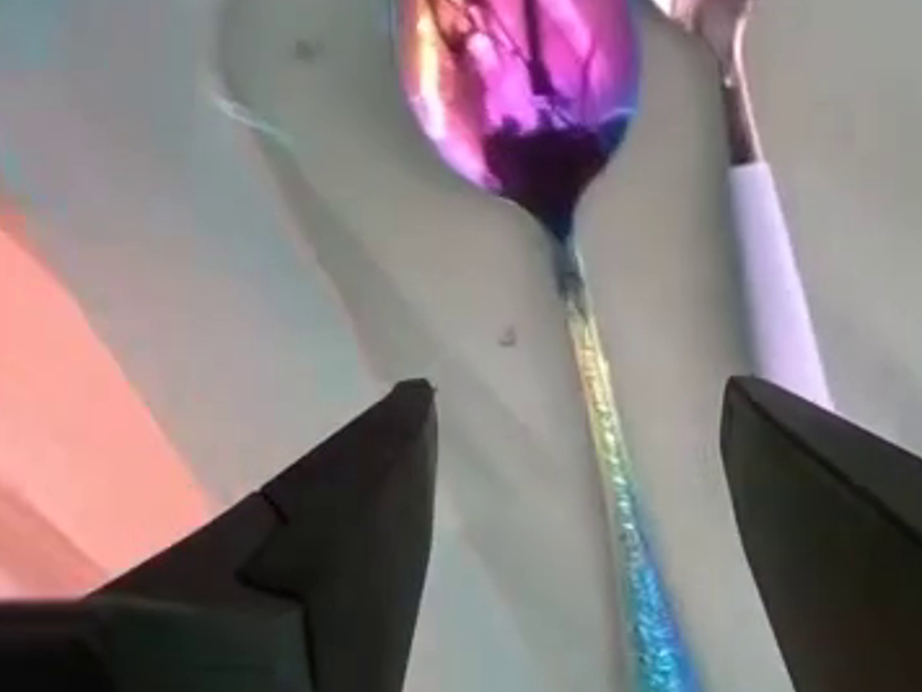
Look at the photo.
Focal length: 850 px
Own-frame vertical fingertip shift toward the white-handled spoon located at (736, 68): up
TCP delta to the iridescent spoon located at (550, 159): 5 mm left, 22 mm up, 57 mm forward
gripper approach offset of the white-handled spoon located at (736, 68): 71 mm
the white-handled spoon located at (736, 68) lateral displacement from the jaws: 31 mm right
